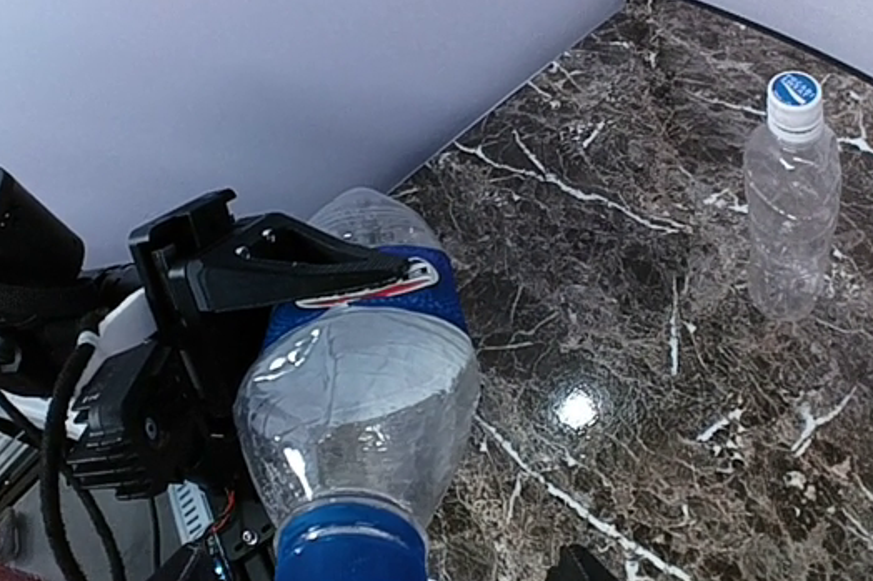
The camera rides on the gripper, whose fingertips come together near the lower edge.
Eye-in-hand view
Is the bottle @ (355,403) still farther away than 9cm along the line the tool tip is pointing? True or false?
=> false
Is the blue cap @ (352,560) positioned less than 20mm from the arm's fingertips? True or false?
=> true
